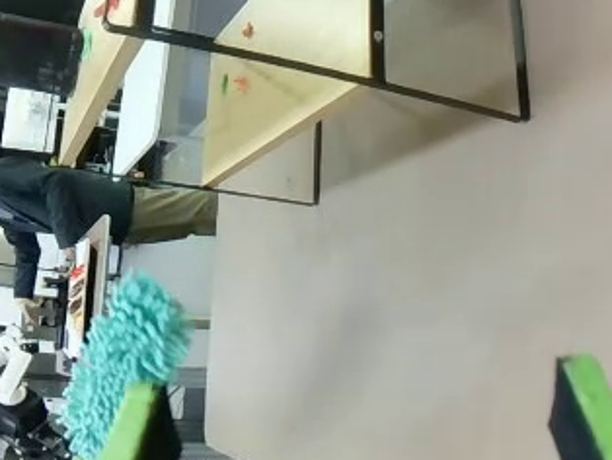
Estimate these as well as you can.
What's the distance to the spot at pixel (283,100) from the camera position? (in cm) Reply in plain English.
The z-distance from the camera to the spot at pixel (283,100) is 67.7 cm.
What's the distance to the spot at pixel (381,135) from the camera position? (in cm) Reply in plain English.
The z-distance from the camera to the spot at pixel (381,135) is 78.8 cm.
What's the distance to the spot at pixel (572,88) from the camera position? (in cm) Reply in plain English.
The z-distance from the camera to the spot at pixel (572,88) is 52.3 cm.
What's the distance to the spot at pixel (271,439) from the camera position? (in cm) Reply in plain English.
The z-distance from the camera to the spot at pixel (271,439) is 95.4 cm.
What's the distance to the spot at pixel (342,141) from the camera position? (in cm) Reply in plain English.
The z-distance from the camera to the spot at pixel (342,141) is 87.4 cm.
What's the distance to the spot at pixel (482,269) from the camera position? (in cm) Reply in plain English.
The z-distance from the camera to the spot at pixel (482,269) is 60.2 cm.
